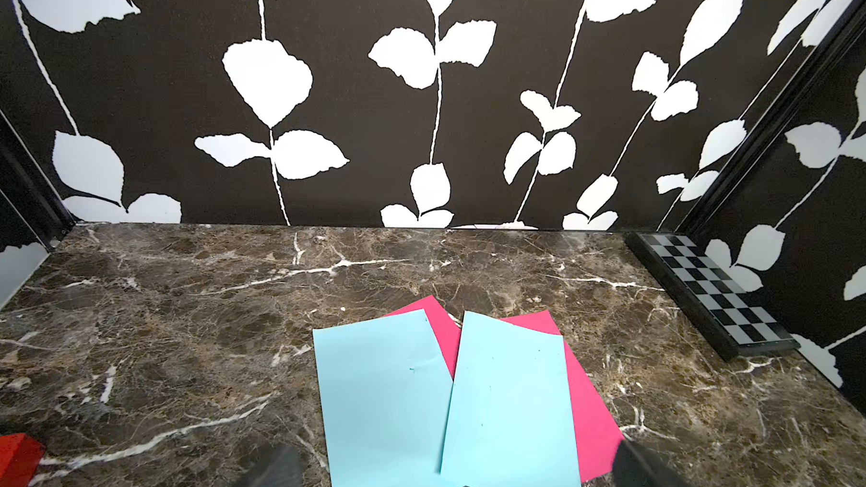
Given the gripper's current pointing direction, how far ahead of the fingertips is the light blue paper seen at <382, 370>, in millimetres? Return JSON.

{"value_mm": 234}

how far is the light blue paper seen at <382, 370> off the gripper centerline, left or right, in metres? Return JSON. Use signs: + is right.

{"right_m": -0.084}

